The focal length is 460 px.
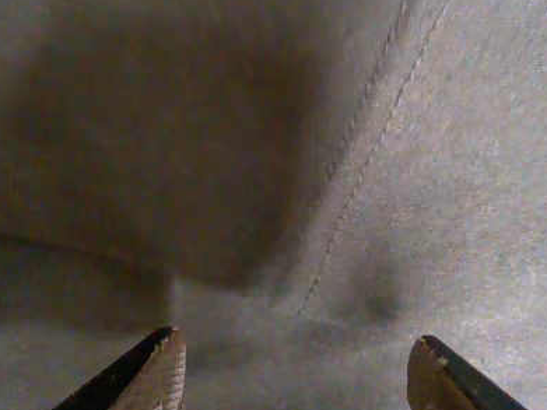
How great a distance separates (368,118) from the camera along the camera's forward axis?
90mm

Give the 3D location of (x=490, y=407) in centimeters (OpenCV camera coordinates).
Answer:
(3.0, 2.8, 6.2)

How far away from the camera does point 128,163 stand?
0.301 ft

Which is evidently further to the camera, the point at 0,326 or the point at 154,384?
the point at 0,326

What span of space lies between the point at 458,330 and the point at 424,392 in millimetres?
31

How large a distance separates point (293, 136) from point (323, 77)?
0.013 meters

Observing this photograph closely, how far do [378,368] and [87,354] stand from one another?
70mm

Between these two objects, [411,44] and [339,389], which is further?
[339,389]

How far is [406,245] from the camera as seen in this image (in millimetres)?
101

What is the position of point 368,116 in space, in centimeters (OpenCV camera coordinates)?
(1.9, -1.8, 9.0)

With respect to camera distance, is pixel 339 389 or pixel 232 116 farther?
pixel 339 389

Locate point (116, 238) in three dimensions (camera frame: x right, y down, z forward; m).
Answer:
(-0.033, 0.007, 0.098)

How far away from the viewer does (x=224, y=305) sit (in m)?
0.105

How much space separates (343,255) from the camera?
101mm

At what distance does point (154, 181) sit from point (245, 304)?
0.035m

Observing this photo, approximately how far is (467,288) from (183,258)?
6.6 cm

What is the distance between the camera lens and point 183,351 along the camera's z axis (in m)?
0.106

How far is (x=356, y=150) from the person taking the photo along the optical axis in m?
0.092

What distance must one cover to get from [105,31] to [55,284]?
54 mm

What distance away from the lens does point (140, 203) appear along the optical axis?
0.095m

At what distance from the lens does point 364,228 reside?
9.9cm
